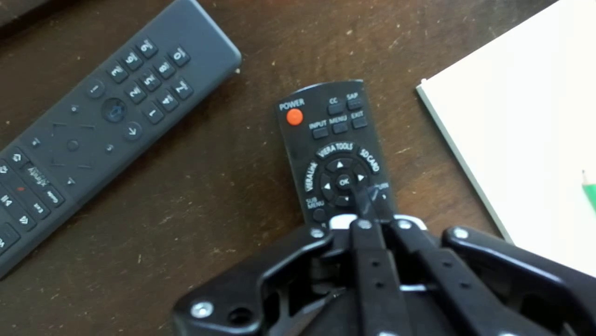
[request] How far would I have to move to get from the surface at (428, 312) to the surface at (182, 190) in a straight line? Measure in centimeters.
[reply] 14.6 cm
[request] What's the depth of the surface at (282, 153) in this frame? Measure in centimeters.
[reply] 19.6 cm
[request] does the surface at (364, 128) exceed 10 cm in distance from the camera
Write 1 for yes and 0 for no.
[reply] 1
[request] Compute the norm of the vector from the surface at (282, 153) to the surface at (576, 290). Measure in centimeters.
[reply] 14.0 cm
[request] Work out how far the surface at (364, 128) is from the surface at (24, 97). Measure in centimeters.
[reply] 18.4 cm
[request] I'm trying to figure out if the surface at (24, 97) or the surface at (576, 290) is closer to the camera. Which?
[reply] The surface at (576, 290)
